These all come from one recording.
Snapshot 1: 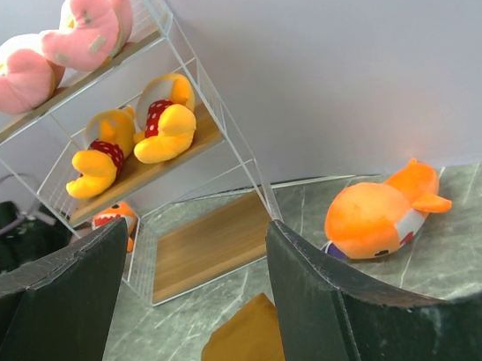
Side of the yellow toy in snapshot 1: left.
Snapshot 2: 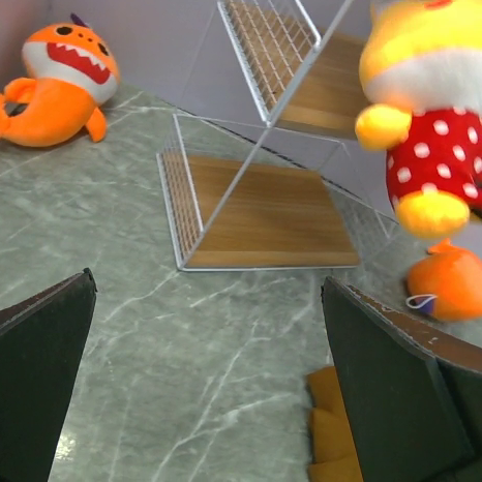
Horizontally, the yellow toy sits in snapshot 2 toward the right.
